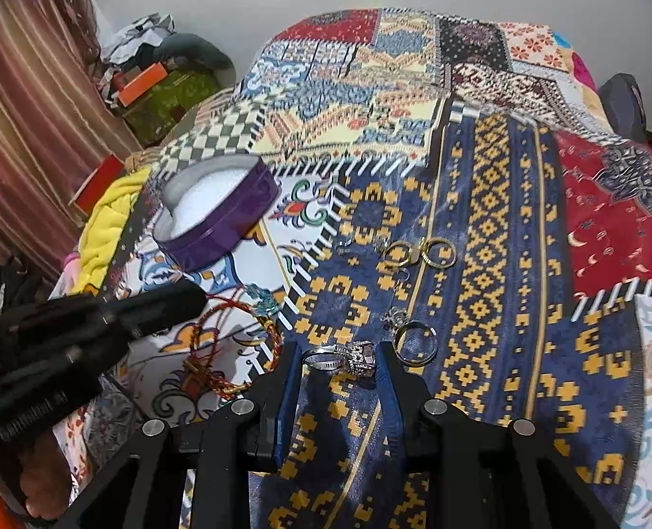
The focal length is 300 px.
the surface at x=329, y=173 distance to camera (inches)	8.3
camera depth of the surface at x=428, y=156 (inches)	7.0
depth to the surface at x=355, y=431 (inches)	4.6
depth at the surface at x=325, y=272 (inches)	6.7
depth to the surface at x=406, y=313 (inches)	5.7
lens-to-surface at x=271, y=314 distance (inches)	6.6
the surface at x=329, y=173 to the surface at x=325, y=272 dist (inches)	3.2
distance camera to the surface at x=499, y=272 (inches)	5.7
